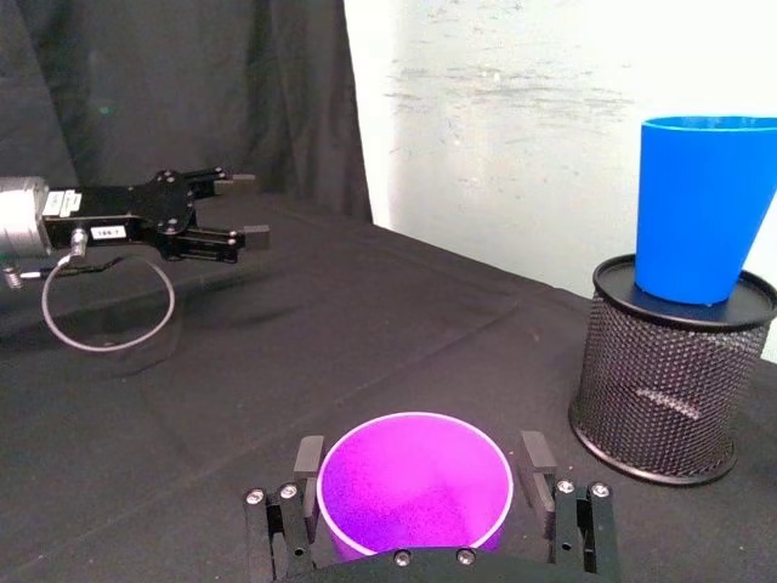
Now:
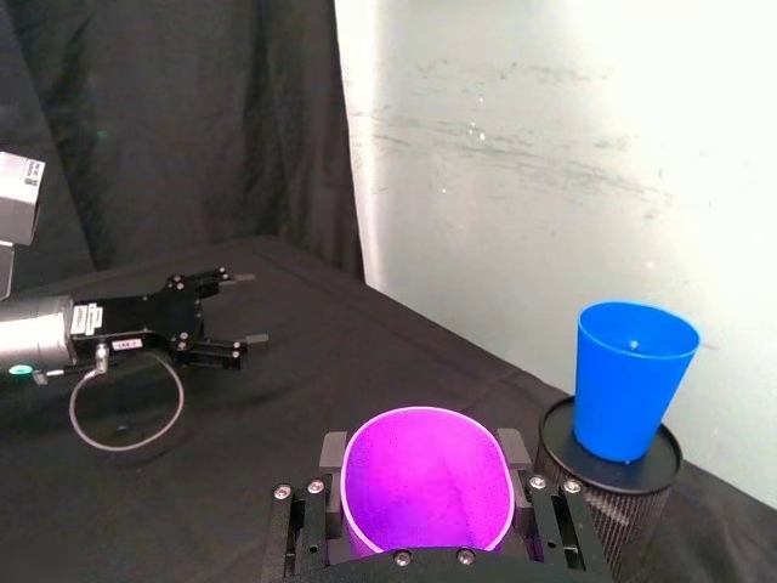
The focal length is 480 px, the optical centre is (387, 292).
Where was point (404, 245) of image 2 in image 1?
[417, 209]
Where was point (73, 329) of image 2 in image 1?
[46, 211]
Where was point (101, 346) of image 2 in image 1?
[78, 231]
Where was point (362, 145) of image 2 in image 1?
[370, 106]
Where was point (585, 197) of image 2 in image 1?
[611, 126]
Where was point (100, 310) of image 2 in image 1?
[78, 196]
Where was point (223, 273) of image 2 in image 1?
[220, 172]
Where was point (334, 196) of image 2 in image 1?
[342, 157]
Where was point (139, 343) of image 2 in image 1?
[122, 231]
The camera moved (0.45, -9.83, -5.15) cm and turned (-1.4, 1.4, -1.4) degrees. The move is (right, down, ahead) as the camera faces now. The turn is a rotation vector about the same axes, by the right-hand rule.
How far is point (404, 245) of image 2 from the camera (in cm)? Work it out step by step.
In image 1: (417, 209)
Lens distortion: small
Without the rotation = (417, 209) rotated by (1.4, -1.4, 1.4) degrees = (408, 198)
Shift in y = 198 - 245 = -47 px
Pixels from centre = 198 - 292 = -94 px
Depth = (focal length * move down - pixels from centre * move ahead) / shift = (480 * (-9.83) - (-94) * (-5.15)) / (-47) = (-4718.4 - 484.1) / (-47) = -5202.5 / (-47) = 110.7 cm
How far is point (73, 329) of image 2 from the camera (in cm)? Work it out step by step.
In image 1: (46, 211)
Lens distortion: small
Without the rotation = (46, 211) rotated by (1.4, -1.4, 1.4) degrees = (29, 189)
Shift in y = 189 - 329 = -140 px
Pixels from centre = 189 - 292 = -103 px
Depth = (focal length * move down - pixels from centre * move ahead) / shift = (480 * (-9.83) - (-103) * (-5.15)) / (-140) = (-4718.4 - 530.45) / (-140) = -5248.85 / (-140) = 37.5 cm
